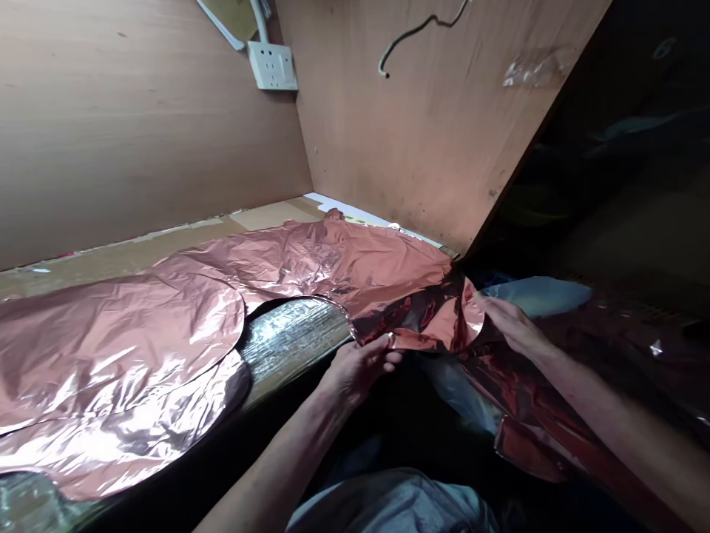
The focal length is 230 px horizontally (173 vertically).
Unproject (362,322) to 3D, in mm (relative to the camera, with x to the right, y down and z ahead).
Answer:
(12, 106, 335)

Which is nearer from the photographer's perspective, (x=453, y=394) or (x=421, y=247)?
(x=453, y=394)

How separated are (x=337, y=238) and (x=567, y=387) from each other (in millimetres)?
526

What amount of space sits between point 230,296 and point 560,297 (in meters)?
0.615

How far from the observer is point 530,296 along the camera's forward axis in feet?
1.364

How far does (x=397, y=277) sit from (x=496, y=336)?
225 mm

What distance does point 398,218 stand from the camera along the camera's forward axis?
61.5 centimetres

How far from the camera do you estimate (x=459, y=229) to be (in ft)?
1.602

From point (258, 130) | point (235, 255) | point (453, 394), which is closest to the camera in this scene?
point (453, 394)

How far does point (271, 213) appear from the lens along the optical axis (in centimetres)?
69.4

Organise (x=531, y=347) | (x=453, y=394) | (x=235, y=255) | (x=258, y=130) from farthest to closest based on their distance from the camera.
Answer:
(x=258, y=130) → (x=235, y=255) → (x=453, y=394) → (x=531, y=347)

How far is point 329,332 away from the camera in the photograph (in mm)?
382

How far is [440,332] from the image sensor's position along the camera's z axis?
1.094 feet

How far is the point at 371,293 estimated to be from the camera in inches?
16.17

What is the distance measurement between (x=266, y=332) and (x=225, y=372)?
0.081m

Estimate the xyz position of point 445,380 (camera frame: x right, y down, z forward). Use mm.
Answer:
(142, 235, 346)

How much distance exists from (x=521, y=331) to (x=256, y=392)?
1.205ft

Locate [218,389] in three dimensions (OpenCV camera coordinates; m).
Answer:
(-0.166, 0.201, 0.311)

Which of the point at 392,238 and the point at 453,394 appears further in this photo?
the point at 392,238

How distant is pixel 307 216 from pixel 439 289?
44.2 cm

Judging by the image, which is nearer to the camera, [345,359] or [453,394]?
[345,359]

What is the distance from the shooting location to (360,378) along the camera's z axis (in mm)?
285

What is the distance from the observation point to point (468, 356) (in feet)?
1.220
